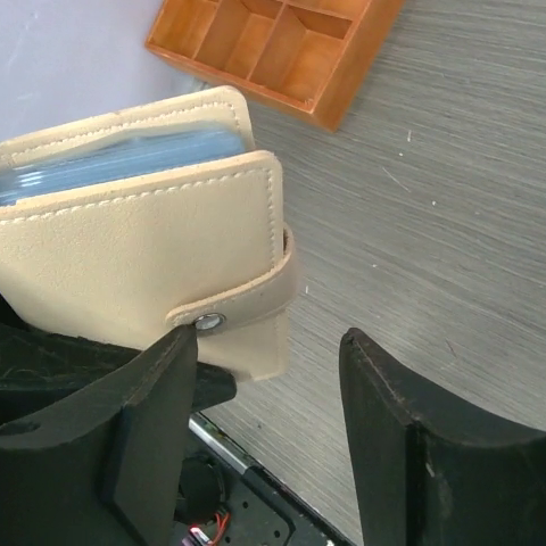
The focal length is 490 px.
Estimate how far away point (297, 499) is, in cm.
44.5
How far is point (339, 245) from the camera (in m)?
0.46
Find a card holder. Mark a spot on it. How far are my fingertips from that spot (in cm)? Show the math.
Where the fingertips would meet: at (265, 339), depth ≈ 14.9 cm
Card holder: at (125, 258), depth ≈ 11.9 cm
Forward = object depth − fingertip depth = 11.9 − 14.9 = -3.0 cm
Right of the fingertips ≈ -3.3 cm
Down from the fingertips ≈ -2.3 cm
Total distance = √(forward² + right² + down²) = √((-3.0)² + (-3.3)² + (-2.3)²) = 5.0 cm
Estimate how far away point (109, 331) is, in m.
0.14
